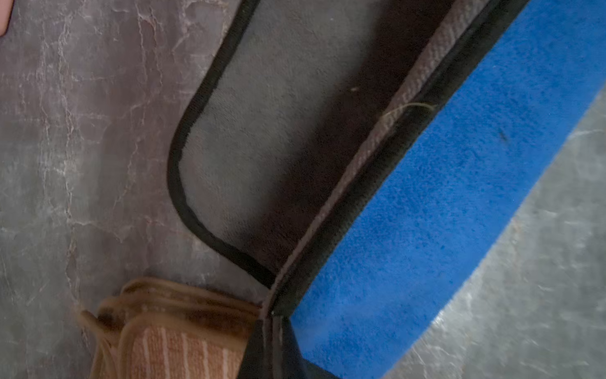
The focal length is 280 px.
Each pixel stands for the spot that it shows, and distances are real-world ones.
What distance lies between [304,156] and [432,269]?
0.085m

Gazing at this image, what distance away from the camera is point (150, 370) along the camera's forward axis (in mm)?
166

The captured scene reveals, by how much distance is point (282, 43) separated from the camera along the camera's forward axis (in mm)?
162

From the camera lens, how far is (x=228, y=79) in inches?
6.53

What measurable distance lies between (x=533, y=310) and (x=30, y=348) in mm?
331

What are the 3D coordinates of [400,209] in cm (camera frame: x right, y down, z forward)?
(4.2, 0.8, 12.8)

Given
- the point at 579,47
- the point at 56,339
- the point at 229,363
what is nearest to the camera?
the point at 579,47

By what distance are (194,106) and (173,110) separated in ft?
0.049

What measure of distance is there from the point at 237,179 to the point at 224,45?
0.078 metres

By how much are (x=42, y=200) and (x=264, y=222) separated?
6.41 inches

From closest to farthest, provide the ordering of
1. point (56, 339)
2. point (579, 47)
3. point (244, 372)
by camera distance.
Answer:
point (244, 372) → point (579, 47) → point (56, 339)

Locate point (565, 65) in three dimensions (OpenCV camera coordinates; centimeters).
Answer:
(10.4, -4.7, 12.1)

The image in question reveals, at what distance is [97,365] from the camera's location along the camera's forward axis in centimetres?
17.1

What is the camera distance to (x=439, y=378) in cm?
17.5

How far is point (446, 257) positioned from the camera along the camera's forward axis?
0.142m

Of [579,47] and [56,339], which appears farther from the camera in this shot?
[56,339]

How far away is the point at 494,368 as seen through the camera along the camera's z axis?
17.3 cm

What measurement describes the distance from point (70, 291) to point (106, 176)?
0.084 meters

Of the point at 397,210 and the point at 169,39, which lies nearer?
the point at 397,210

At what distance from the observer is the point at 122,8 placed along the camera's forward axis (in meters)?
0.165

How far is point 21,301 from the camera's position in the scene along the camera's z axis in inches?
7.34

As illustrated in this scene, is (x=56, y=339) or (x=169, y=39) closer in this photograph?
(x=169, y=39)

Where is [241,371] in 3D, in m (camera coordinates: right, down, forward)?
(-0.016, 0.043, 0.071)
